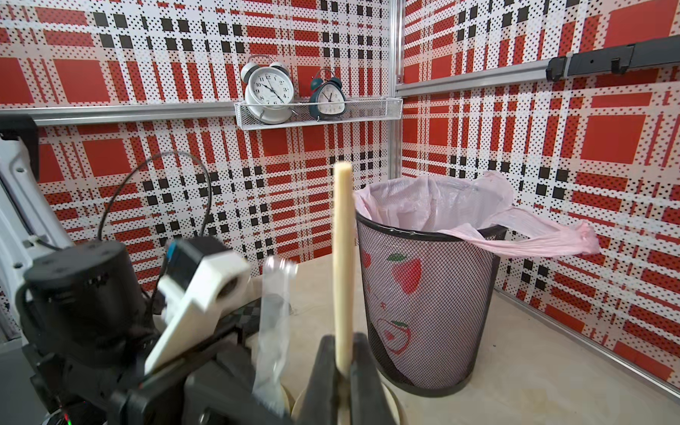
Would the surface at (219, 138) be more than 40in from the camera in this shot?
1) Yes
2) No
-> 2)
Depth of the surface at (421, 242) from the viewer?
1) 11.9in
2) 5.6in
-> 1)
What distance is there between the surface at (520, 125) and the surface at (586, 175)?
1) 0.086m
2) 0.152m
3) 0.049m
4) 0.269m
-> 2)
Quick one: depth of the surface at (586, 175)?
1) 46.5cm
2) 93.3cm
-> 1)
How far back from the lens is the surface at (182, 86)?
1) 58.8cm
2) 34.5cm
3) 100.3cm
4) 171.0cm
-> 1)
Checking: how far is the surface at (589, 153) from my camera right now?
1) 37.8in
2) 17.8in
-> 2)
